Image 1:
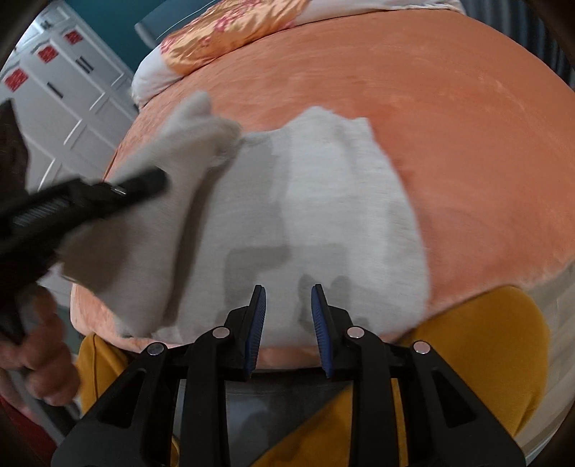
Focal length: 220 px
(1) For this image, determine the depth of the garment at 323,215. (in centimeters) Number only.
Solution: 18.1
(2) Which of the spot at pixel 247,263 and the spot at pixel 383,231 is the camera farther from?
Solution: spot at pixel 247,263
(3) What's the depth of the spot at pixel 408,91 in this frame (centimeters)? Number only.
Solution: 23.5
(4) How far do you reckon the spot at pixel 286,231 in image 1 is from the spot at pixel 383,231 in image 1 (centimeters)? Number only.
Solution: 8.1
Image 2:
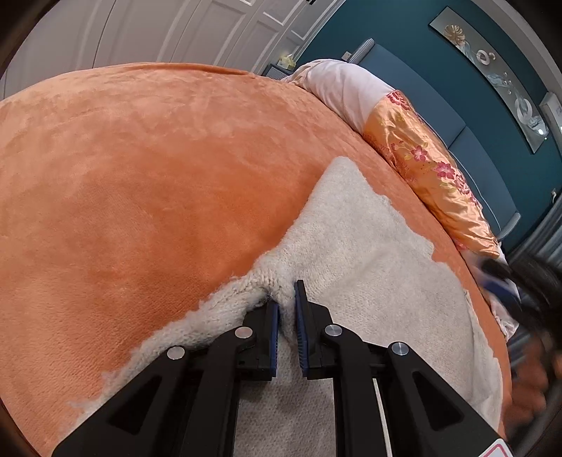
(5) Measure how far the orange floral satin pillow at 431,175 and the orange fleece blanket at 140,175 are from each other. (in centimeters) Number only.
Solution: 79.0
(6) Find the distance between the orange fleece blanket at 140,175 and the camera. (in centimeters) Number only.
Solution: 10.6
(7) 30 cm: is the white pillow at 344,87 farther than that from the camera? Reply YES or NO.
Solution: YES
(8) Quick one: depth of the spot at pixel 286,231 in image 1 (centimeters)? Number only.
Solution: 18.8
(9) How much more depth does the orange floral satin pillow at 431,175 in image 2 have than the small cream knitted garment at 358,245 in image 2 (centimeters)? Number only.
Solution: 42.6
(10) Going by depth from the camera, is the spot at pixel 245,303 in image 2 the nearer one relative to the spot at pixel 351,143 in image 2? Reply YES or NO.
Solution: YES
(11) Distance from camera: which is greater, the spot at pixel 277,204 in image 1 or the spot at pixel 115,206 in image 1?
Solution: spot at pixel 277,204 in image 1
